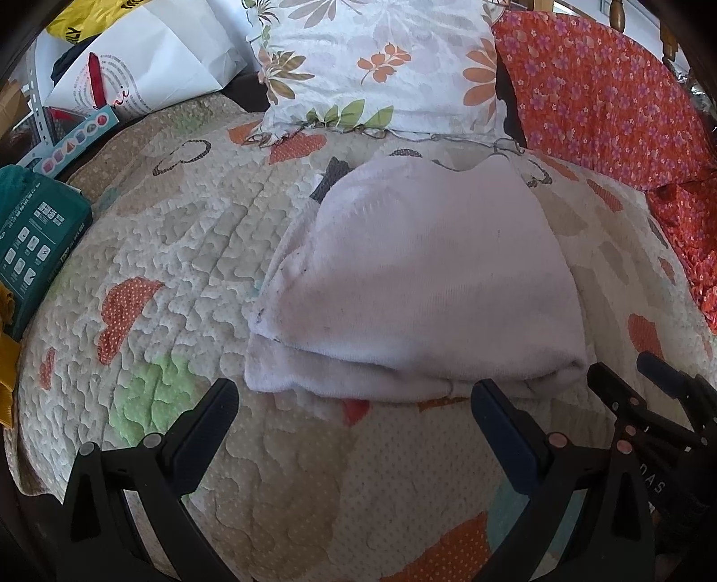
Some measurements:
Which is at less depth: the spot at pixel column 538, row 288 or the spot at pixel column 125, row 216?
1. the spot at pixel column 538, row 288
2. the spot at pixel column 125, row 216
1. the spot at pixel column 538, row 288
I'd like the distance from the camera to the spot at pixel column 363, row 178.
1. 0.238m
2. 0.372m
1. 0.238m
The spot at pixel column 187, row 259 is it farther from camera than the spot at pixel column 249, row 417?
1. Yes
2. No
1. Yes
